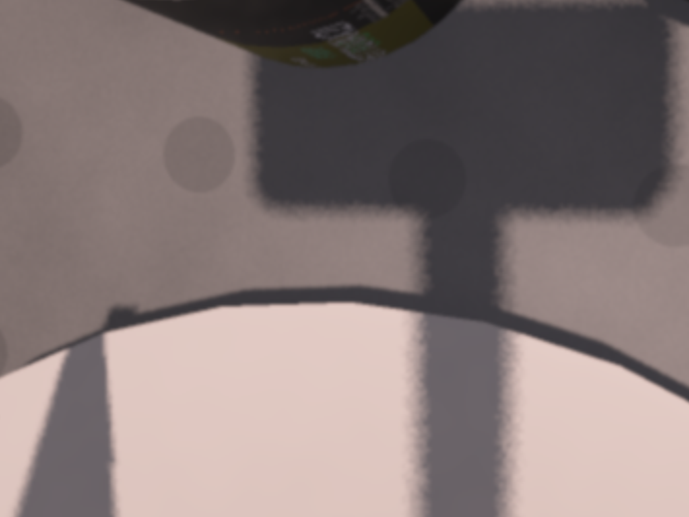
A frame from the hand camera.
Query: Give the depth of the spot at pixel (35,383) relative to the camera. (Unit: centimetres) A rough figure will do. Return JSON.
Result: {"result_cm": 17}
Query: depth from camera for the spot at pixel (503,348)
(Unit: centimetres) A rough figure will do. Return JSON.
Result: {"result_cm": 15}
Query: How far back from the lens is the spot at pixel (493,100), in centimetres? A rough figure will do. Return JSON.
Result: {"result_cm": 16}
Query: distance the spot at pixel (396,253) and the spot at pixel (35,383)
(Unit: centimetres) A rough figure will do. Return JSON.
Result: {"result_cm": 7}
Query: Estimate the distance between the camera and the spot at pixel (396,253). (Unit: centimetres) A rough figure will do. Return JSON.
Result: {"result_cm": 17}
Query: From the camera, how far is the spot at pixel (313,253), in centimetres? A rough figure will do. Return JSON.
Result: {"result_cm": 17}
Query: Estimate how far from the lens the spot at pixel (160,494) is. (Unit: centimetres) A rough figure will do. Return JSON.
Result: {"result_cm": 17}
